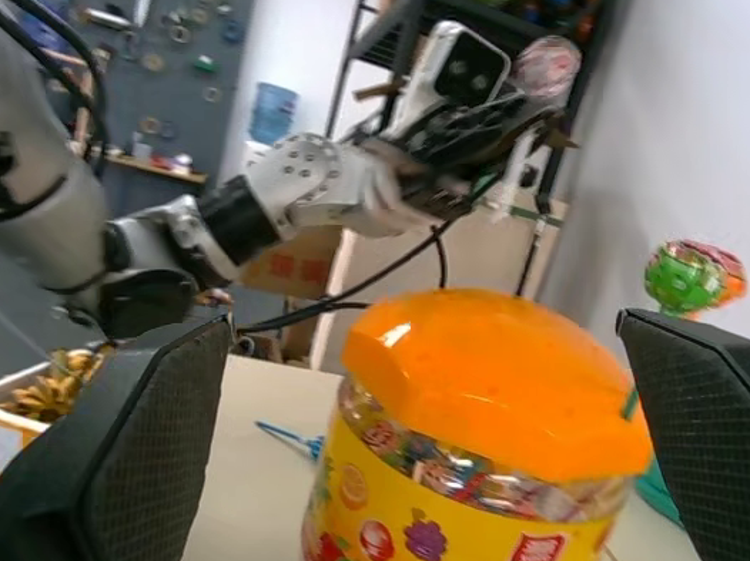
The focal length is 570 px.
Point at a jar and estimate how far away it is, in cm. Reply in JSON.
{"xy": [478, 463], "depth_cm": 21.1}
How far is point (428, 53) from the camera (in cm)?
33.9
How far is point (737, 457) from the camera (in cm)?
6.8
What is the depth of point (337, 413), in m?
0.259
